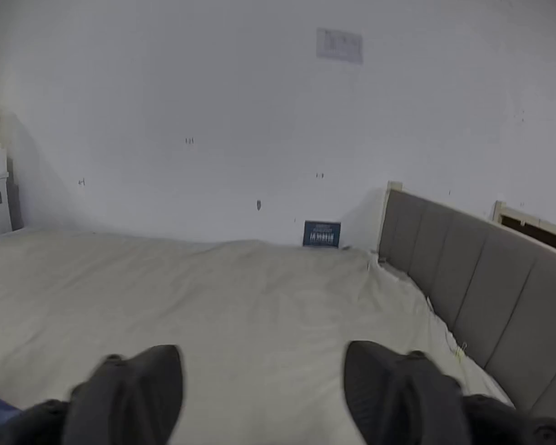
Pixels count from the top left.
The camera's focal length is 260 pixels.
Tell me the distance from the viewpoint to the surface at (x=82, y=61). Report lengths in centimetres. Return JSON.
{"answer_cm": 95.7}
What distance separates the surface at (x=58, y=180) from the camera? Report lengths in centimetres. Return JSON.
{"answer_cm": 111.4}
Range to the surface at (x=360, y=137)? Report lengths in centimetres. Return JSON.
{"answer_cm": 113.2}
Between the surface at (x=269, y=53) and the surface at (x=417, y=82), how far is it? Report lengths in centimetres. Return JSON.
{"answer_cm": 74.2}
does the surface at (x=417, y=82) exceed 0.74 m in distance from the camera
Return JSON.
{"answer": true}
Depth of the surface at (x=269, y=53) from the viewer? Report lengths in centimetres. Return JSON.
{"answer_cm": 102.3}
